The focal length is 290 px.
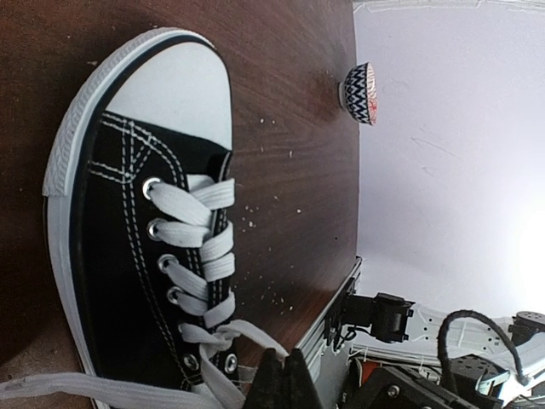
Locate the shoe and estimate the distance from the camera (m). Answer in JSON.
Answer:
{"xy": [120, 256], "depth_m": 0.099}

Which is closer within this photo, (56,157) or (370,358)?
(56,157)

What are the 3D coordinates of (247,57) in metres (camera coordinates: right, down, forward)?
(-0.027, -0.129, 0.213)

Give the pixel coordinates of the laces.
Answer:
[200, 247]

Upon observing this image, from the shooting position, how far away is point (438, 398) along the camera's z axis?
111mm

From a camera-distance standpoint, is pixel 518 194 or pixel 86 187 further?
pixel 518 194

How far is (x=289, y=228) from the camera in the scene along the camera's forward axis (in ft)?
1.019

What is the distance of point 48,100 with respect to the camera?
0.086 metres

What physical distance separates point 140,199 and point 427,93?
70.6 cm

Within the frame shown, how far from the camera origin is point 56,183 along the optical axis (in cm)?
8.1

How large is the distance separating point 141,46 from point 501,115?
0.748m

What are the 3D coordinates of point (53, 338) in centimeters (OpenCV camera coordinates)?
(-10.1, 5.6, 9.2)

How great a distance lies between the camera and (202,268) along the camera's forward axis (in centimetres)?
11.8

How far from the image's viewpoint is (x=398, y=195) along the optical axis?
670 millimetres

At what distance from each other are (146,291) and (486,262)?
76.7 cm

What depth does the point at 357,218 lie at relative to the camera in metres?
0.664

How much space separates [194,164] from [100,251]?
5.2 cm

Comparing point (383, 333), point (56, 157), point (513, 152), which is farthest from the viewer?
point (513, 152)

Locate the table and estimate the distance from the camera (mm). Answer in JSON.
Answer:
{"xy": [289, 170], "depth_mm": 303}

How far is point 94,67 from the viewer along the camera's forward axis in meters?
0.103
